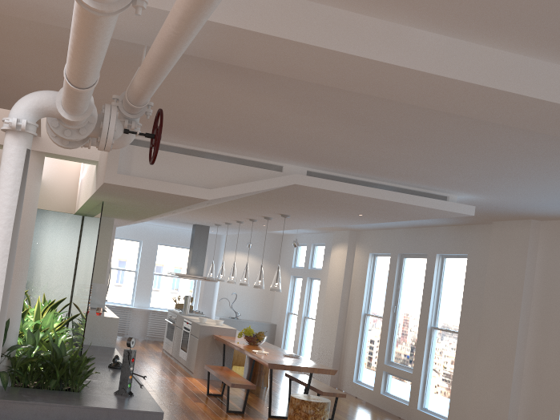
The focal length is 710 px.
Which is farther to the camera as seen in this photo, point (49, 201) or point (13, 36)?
point (49, 201)

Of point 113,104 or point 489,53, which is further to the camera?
point 113,104

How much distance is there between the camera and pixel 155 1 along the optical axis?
8.87 feet

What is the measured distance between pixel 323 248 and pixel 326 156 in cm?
824

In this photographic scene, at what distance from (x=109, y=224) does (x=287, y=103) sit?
6740mm

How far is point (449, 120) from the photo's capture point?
4.13 meters

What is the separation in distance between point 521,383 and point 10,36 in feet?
20.9

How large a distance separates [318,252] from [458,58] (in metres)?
11.1

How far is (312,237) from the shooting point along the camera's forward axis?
14327mm

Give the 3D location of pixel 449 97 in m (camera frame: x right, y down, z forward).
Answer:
(0.79, -0.52, 3.39)

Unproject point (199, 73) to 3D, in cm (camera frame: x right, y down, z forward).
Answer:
(-43, -72, 380)

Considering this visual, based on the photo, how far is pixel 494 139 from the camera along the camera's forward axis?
4.44 metres

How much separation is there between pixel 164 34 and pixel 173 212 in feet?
20.9

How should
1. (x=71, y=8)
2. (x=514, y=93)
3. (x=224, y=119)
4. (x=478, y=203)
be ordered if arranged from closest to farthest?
1. (x=71, y=8)
2. (x=514, y=93)
3. (x=224, y=119)
4. (x=478, y=203)

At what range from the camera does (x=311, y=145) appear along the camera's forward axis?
5357 mm

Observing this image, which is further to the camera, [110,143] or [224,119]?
[224,119]

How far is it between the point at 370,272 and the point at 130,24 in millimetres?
9231

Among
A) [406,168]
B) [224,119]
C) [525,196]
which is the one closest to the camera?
[224,119]

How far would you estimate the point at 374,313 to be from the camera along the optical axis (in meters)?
11.5

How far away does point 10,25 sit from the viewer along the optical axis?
11.1 feet

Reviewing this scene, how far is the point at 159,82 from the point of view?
9.16ft

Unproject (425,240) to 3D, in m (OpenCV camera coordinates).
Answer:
(2.05, 0.43, 10.14)

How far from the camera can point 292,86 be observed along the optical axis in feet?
12.6
